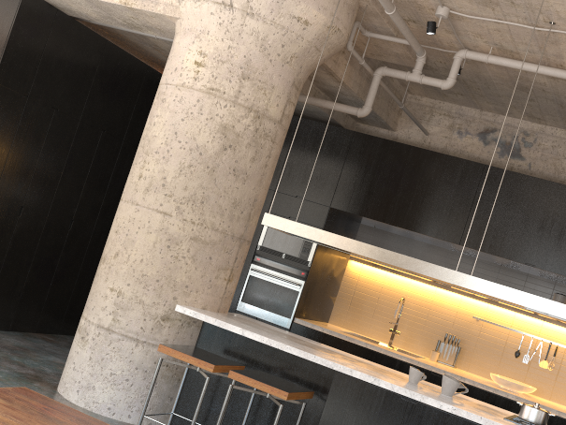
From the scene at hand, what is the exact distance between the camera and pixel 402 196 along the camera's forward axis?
8.45 m

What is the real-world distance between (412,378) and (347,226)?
369 centimetres

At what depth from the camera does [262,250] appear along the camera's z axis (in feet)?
29.5

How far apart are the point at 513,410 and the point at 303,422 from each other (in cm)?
267

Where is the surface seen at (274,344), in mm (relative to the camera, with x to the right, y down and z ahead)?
(-57, 918, 5736)

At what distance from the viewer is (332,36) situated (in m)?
6.54

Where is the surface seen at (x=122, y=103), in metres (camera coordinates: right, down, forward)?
(-1.66, -1.13, 8.90)

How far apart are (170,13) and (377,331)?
14.5ft

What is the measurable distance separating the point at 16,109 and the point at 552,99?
501 cm

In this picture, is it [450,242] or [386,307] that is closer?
[450,242]

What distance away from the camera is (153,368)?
621 cm

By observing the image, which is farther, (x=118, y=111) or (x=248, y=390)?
(x=118, y=111)

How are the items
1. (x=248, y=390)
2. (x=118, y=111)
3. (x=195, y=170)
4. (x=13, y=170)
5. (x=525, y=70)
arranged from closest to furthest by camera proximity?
(x=248, y=390)
(x=195, y=170)
(x=525, y=70)
(x=13, y=170)
(x=118, y=111)

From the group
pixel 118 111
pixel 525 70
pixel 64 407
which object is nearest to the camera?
pixel 64 407

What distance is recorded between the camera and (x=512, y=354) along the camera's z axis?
868 centimetres

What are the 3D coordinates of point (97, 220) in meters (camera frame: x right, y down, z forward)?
(-1.96, 0.09, 9.04)

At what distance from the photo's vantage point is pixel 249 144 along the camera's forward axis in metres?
6.38

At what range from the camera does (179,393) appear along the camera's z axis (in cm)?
603

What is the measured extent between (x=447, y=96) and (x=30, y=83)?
4.38 meters

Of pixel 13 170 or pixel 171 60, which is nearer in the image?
pixel 171 60

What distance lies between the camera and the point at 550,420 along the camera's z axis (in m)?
7.45

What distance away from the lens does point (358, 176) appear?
28.5ft

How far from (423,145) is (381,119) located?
0.64 metres
